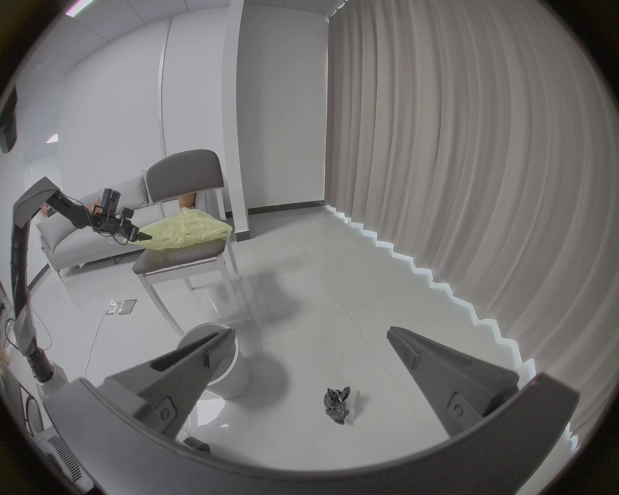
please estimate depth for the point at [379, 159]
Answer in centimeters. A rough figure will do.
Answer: Roughly 131 centimeters from the viewpoint.
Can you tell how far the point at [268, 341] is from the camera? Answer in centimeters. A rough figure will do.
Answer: Roughly 70 centimeters from the viewpoint.
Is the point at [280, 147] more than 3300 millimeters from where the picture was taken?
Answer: No.
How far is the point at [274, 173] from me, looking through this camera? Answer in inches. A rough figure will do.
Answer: It's 79 inches away.
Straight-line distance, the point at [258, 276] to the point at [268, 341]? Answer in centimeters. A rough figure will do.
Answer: That's roughly 49 centimeters.
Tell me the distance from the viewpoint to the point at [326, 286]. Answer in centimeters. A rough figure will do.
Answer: About 101 centimeters.
